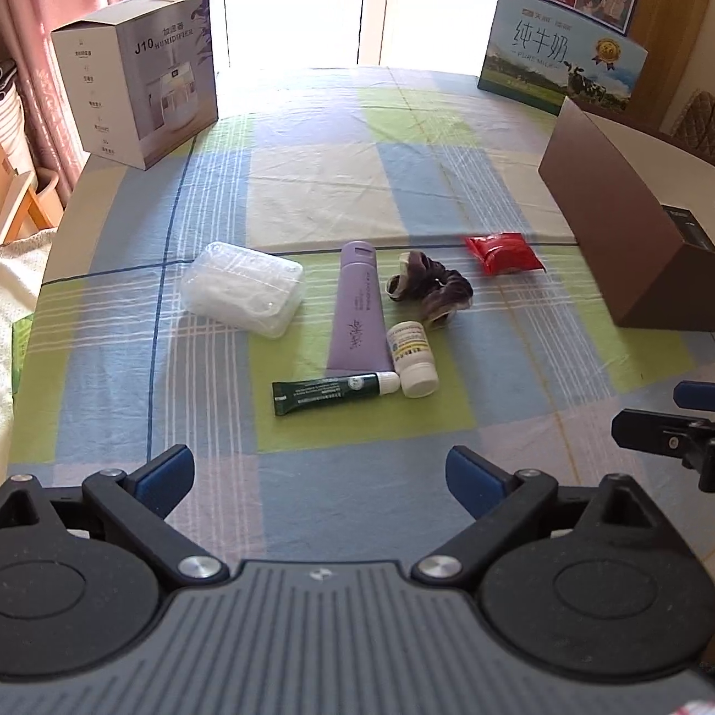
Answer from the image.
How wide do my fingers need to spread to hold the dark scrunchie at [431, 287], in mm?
Maybe 55 mm.
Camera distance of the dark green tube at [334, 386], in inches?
10.6 in.
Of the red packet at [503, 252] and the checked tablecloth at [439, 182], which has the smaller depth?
The red packet is nearer.
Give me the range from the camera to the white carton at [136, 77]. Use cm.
Approximately 31.5 cm.
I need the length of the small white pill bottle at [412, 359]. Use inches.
Maybe 2.1 in.
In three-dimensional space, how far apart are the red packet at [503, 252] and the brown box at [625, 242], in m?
0.129 m
